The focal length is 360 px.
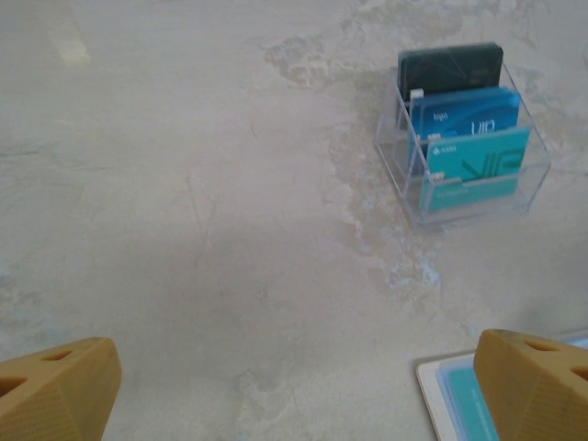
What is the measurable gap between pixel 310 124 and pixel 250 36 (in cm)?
14.1

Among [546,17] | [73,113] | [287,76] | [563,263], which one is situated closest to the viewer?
[563,263]

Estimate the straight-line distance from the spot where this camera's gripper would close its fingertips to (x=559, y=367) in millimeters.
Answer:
57

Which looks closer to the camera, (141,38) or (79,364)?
(79,364)

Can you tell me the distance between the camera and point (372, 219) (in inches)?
11.24

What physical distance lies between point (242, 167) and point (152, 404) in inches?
7.20

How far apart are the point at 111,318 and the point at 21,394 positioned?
0.187 meters

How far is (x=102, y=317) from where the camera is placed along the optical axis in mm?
235

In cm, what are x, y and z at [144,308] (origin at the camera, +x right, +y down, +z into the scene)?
(-9.8, 6.1, 24.0)

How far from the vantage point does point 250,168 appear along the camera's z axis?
302 millimetres

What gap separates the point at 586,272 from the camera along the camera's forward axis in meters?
0.275

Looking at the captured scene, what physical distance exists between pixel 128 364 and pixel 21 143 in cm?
21.4

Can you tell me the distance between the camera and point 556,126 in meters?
0.351

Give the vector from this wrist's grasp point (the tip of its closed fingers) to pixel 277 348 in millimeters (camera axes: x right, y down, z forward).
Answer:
(-9, 51, 139)

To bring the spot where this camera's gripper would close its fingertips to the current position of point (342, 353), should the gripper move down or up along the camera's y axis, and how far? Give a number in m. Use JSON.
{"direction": "down", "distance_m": 0.054}

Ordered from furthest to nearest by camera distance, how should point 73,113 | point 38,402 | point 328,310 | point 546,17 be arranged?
1. point 546,17
2. point 73,113
3. point 328,310
4. point 38,402

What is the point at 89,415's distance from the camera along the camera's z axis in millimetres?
83

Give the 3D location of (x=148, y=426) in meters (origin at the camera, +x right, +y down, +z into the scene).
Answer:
(-0.083, 0.122, 0.207)

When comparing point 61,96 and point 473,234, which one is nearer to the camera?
point 473,234

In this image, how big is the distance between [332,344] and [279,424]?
2.27 inches

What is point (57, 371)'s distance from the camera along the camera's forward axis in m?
0.073

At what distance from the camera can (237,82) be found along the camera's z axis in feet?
1.153

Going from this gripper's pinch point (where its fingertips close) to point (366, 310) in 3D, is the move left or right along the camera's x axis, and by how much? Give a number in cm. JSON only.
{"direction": "right", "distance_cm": 5.2}

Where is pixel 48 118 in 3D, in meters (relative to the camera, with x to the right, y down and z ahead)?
(-0.215, -0.089, 0.315)

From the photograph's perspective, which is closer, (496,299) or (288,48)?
(496,299)

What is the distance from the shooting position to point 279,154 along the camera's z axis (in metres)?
0.311
